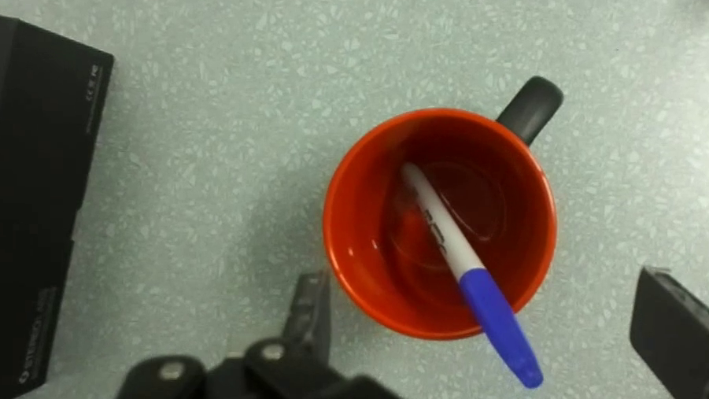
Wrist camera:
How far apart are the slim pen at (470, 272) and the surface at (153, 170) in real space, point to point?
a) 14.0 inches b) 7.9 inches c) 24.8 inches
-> b
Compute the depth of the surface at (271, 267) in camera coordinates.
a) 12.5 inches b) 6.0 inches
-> a
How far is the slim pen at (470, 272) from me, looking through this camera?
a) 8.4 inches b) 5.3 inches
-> a
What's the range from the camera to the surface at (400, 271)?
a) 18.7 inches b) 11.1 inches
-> b
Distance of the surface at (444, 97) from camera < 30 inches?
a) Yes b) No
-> a
